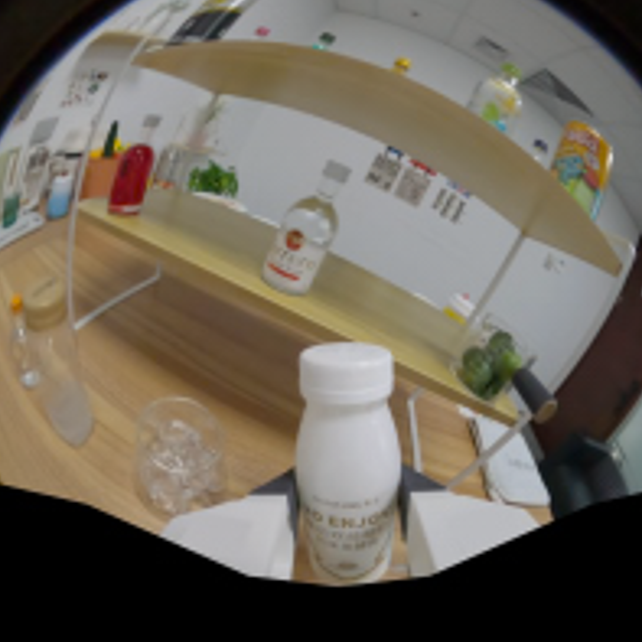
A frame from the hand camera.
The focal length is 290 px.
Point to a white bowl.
I can't find the white bowl in this picture.
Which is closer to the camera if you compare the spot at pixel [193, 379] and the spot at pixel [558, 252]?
the spot at pixel [193, 379]
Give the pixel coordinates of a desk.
[171, 330]
